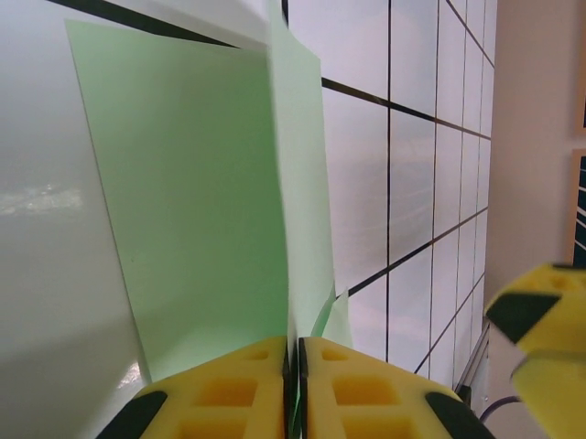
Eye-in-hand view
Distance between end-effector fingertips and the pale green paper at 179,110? 2.8 inches
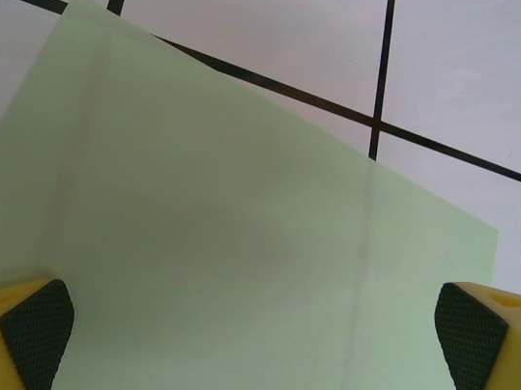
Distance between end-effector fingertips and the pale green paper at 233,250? 1.0 inches
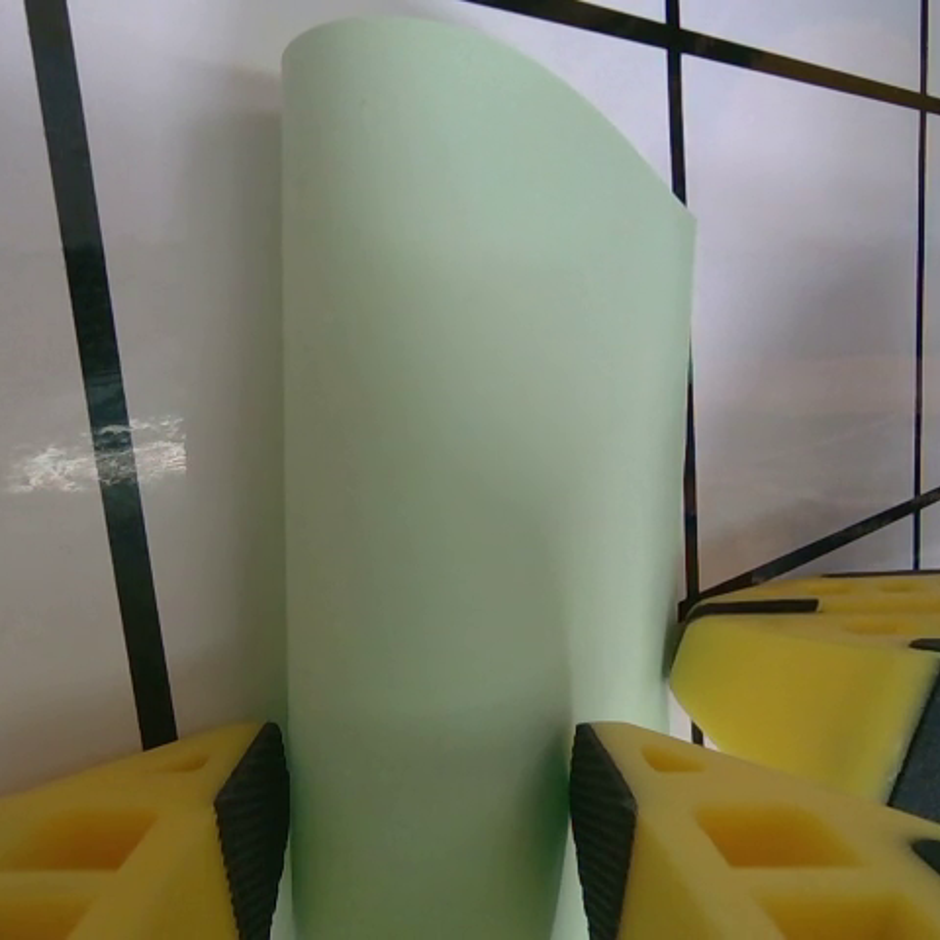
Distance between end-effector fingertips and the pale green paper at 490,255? 2.3 inches
